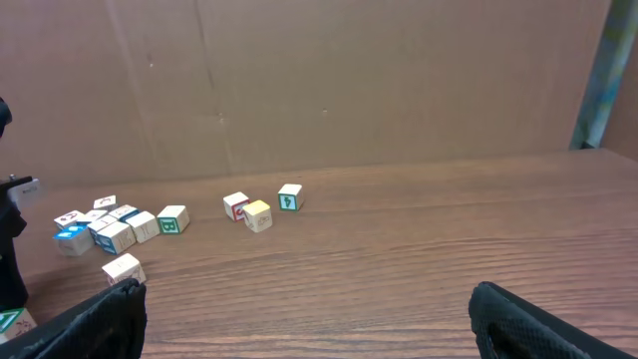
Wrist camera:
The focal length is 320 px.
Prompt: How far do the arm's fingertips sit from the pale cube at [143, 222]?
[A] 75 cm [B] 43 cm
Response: B

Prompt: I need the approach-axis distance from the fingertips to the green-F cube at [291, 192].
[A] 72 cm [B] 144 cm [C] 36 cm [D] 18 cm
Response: C

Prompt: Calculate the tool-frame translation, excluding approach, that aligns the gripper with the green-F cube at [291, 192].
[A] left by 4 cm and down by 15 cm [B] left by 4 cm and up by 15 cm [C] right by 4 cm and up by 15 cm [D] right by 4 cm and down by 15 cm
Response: A

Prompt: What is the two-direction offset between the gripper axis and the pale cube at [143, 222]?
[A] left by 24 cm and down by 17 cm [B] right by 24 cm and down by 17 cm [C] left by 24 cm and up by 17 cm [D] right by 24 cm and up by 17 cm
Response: A

